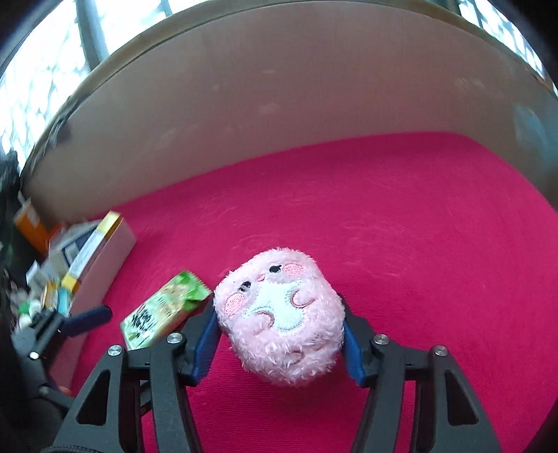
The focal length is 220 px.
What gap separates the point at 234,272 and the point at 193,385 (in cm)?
6.0

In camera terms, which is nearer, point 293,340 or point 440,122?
point 293,340

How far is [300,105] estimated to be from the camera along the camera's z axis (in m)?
0.267

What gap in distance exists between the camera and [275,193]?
237mm

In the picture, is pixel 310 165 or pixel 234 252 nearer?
pixel 234 252

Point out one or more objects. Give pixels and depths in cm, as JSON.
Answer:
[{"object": "box", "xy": [105, 258], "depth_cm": 20.1}, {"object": "packet", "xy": [164, 310], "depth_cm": 14.6}, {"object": "plush toy", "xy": [283, 314], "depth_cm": 8.5}]

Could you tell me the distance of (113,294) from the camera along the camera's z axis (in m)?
0.189

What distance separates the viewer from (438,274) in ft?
0.394

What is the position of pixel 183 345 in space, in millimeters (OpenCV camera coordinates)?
(-37, 42, 73)

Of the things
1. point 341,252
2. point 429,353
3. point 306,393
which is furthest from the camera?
point 341,252

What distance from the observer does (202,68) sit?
8.53 inches

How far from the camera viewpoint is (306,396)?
3.74 inches

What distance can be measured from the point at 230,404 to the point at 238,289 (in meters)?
0.076

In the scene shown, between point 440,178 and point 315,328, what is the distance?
23.3cm

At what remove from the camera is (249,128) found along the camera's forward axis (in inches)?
11.45

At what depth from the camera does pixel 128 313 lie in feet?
0.544

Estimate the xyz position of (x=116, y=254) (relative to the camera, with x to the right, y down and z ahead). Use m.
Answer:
(-0.205, 0.019, 0.220)

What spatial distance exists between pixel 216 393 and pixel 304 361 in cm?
7.4
